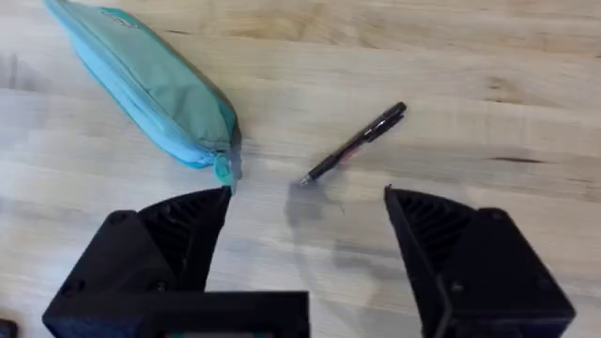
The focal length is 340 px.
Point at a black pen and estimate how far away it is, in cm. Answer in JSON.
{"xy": [357, 142], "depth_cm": 37.2}
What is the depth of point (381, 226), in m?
0.374
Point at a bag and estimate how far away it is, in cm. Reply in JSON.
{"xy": [150, 84], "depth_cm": 31.8}
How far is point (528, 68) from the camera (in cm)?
35.8
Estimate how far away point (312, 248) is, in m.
0.383
